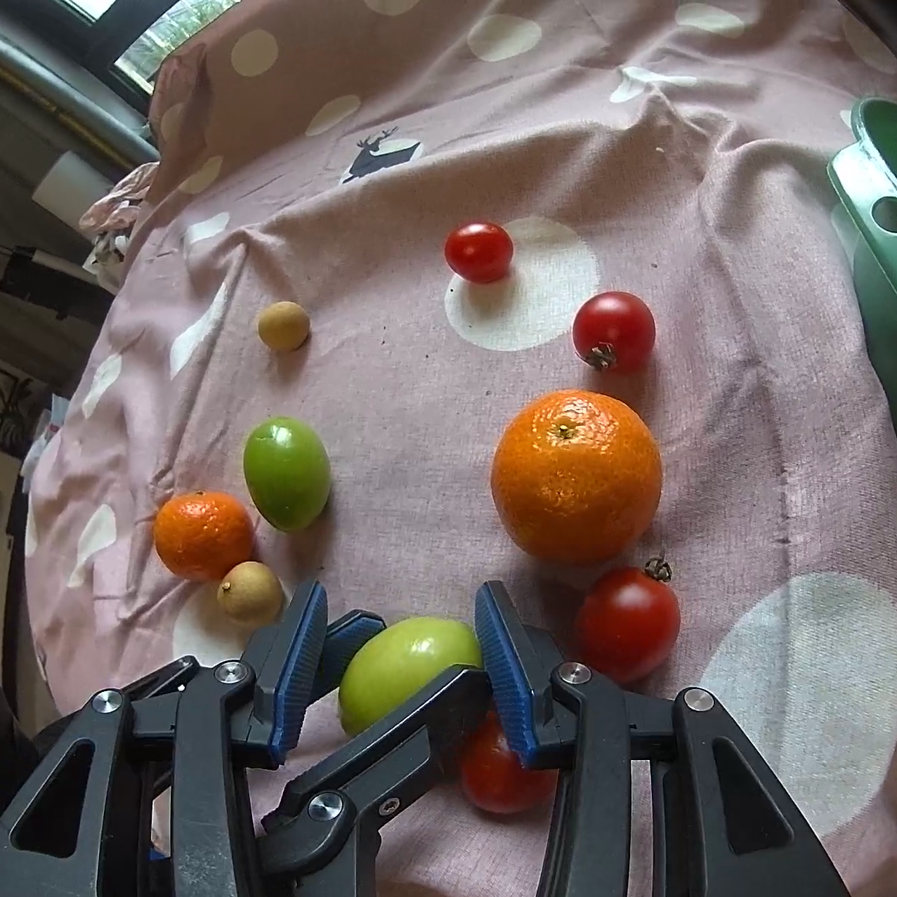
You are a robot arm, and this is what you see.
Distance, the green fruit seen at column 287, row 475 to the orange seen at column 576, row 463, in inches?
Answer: Approximately 4.0 inches.
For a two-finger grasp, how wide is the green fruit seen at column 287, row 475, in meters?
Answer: I'd put it at 0.032 meters.
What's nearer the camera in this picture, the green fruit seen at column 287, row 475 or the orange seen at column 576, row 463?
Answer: That's the orange.
